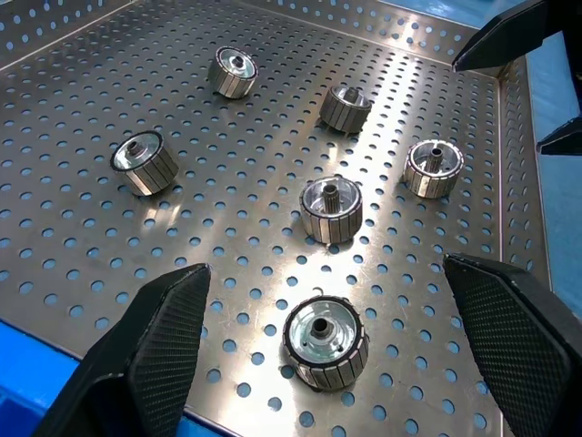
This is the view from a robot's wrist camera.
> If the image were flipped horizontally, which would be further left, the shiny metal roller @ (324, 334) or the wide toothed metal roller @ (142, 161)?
The shiny metal roller.
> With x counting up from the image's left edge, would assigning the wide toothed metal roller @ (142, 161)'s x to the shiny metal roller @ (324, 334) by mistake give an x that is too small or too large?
Too small.
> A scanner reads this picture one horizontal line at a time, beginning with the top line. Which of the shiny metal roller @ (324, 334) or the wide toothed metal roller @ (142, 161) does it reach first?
The wide toothed metal roller.
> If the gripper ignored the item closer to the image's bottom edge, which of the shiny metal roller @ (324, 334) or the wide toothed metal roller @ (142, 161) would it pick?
The wide toothed metal roller.
